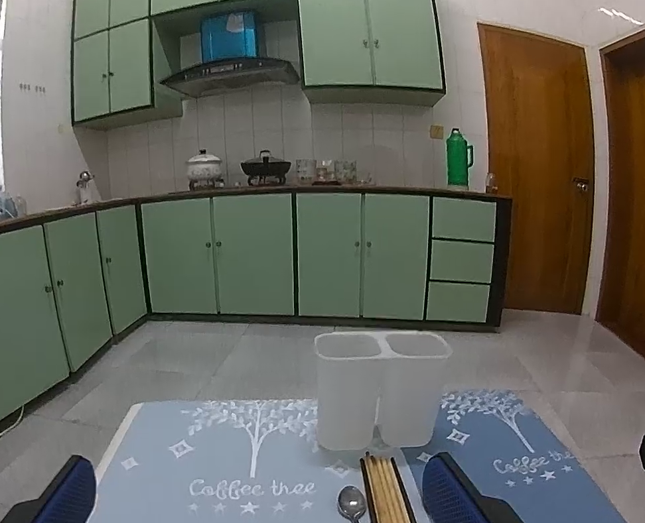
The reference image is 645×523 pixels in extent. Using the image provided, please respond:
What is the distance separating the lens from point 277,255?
2.26 meters

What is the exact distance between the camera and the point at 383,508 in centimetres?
33.6

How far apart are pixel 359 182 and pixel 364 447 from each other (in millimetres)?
2159

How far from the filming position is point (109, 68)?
2186mm

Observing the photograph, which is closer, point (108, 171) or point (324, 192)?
point (324, 192)

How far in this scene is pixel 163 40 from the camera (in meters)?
2.29

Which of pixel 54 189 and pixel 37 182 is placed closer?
pixel 37 182

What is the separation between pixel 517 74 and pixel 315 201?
177.5 centimetres

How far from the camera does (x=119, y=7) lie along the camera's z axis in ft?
6.85

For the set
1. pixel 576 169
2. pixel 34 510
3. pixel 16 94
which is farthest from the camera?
pixel 576 169

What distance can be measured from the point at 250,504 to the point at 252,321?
2.06 meters

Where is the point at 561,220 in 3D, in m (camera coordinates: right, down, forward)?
(1.739, -0.374, 2.589)

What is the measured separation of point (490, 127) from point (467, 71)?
0.41 meters

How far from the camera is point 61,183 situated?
2.21 metres

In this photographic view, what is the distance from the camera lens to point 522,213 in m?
2.61

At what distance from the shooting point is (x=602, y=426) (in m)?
1.27

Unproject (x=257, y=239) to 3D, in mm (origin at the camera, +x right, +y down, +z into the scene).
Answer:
(-356, -125, 2250)

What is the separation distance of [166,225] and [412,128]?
1.68 m

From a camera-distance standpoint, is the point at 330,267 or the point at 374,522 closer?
the point at 374,522

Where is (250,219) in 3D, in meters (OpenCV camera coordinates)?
(-0.391, -0.236, 2.227)

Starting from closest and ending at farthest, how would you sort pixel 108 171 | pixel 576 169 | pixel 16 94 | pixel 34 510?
pixel 34 510 < pixel 16 94 < pixel 576 169 < pixel 108 171

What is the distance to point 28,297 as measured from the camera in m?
1.30

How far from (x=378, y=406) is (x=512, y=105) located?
8.912 feet
